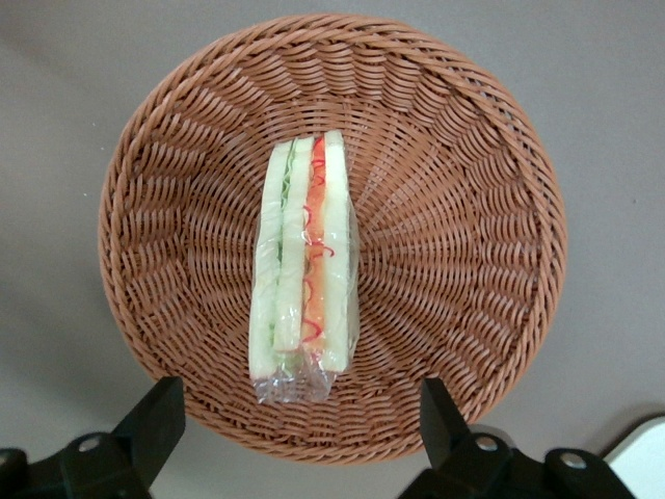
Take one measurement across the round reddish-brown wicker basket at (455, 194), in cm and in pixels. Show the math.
Real size ≈ 28.9 cm
Opposite edges: (127, 341), (534, 134)
Size in the image = √((534 - 127)² + (341 - 134)²) = 457 px
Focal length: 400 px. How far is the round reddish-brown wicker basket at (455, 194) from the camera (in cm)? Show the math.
Depth = focal length × real size / size in the image = 400 × 28.9 / 457 = 25.3 cm
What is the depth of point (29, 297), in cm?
33.0
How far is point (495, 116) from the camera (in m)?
0.22
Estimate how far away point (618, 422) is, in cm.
33.2
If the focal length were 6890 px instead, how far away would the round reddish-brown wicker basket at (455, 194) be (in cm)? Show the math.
Depth = focal length × real size / size in the image = 6890 × 28.9 / 457 = 435.7 cm
